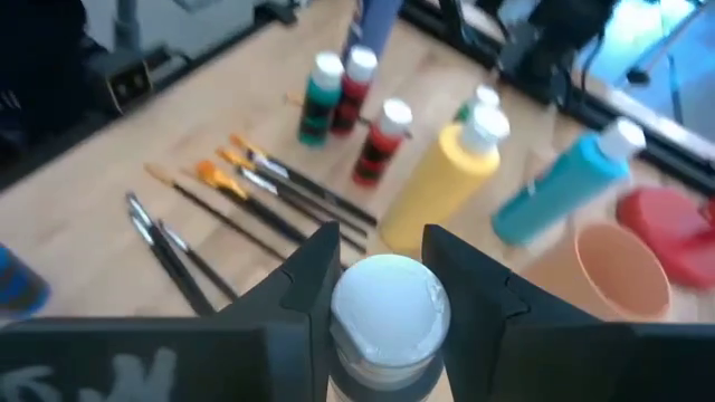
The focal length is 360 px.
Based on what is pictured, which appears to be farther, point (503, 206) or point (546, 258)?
point (503, 206)

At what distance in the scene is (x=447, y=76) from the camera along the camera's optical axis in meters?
0.555

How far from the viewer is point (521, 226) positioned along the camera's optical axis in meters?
0.381

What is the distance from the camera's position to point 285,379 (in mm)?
49

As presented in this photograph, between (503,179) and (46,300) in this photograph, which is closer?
(46,300)

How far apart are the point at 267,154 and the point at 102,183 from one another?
150 millimetres

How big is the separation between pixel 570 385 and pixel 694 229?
0.597 meters

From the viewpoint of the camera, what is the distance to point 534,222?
36.7 centimetres

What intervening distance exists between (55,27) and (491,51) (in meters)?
0.713

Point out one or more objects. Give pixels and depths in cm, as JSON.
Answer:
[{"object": "white cap", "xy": [349, 310], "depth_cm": 8.1}]

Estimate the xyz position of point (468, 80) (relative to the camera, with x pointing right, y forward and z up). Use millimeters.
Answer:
(178, 565, 190)

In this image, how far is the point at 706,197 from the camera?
56.7 cm

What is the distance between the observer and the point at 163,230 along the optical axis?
1.013ft

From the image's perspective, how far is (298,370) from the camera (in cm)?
5.6

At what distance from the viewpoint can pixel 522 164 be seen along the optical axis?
49.0cm

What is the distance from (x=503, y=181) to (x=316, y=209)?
0.250m

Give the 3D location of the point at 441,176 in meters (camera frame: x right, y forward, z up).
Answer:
(0.065, 0.270, 0.019)

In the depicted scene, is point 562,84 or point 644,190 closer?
point 644,190
